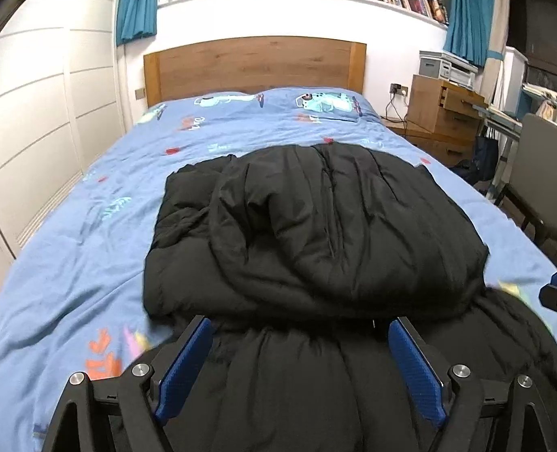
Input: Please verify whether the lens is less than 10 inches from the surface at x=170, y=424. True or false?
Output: True.
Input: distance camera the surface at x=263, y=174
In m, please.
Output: 0.254 metres.
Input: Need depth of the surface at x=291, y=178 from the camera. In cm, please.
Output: 25.2 centimetres.
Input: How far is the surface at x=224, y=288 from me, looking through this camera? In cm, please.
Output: 24.2 centimetres.
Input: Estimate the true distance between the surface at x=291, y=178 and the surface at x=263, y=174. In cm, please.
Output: 2.9 centimetres.
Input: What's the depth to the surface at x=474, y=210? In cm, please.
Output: 49.2 centimetres.
